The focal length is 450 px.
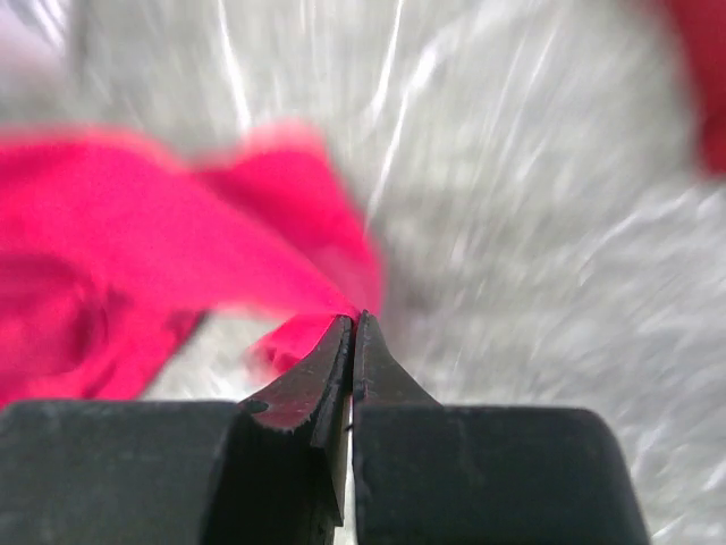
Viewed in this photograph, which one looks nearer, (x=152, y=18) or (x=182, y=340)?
(x=182, y=340)

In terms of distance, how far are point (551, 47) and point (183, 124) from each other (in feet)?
0.939

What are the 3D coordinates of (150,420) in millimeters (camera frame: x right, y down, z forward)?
(-16, 11, 33)

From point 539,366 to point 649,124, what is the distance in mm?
185

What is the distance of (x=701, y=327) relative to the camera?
293 mm

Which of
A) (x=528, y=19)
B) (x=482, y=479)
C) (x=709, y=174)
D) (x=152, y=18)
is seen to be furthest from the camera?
(x=152, y=18)

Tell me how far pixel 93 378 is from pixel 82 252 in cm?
9.5

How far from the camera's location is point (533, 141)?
31.7cm

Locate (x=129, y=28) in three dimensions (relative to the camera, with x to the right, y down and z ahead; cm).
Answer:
(-20.1, -20.0, 36.5)

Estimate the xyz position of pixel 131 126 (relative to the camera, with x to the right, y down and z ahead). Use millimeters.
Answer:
(-196, -117, 359)

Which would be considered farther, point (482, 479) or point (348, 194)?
point (348, 194)

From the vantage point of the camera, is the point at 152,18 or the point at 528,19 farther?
the point at 152,18

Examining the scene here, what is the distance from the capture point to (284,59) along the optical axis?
34.6 centimetres

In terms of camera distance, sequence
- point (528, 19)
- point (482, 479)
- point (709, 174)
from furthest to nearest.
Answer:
point (528, 19)
point (709, 174)
point (482, 479)

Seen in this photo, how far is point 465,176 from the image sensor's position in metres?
0.321

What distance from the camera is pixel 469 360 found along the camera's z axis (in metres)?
0.310

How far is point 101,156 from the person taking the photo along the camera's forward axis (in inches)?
12.43

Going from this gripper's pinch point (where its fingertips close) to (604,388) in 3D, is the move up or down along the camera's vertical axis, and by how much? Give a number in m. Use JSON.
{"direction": "down", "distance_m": 0.061}

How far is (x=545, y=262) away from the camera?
309 millimetres

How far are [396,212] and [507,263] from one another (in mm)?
87

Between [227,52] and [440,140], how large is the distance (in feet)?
0.607

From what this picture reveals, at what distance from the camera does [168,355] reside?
33.6 centimetres

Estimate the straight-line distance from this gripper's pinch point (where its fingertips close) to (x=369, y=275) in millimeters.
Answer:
173

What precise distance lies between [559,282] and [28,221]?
0.385 meters

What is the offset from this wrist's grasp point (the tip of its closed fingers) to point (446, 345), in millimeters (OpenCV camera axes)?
(57, 34, 164)

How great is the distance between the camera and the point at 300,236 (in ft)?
1.066

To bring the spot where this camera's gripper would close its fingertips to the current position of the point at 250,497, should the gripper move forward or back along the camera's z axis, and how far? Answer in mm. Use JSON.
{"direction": "back", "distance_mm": 110}
